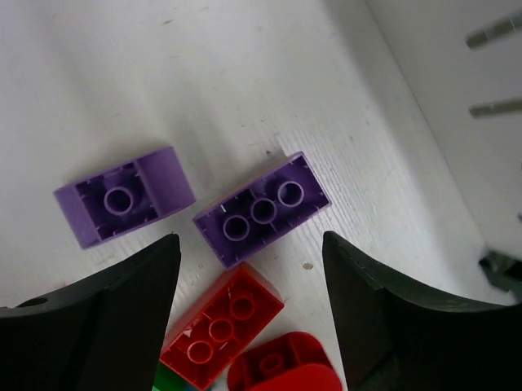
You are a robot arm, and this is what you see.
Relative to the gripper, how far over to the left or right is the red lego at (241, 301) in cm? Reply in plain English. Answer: Should be 0.6 cm to the left.
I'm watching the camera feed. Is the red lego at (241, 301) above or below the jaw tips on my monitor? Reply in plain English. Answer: The red lego at (241, 301) appears below the jaw tips in the photo.
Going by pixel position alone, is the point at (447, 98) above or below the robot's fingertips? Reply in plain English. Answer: In the photo, the point at (447, 98) is above the robot's fingertips.
